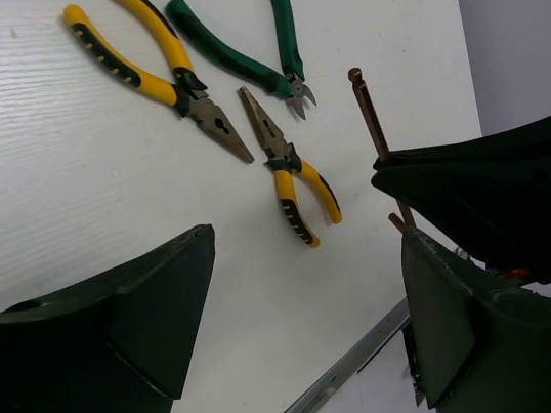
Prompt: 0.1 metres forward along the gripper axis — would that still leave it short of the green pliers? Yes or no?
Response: Yes.

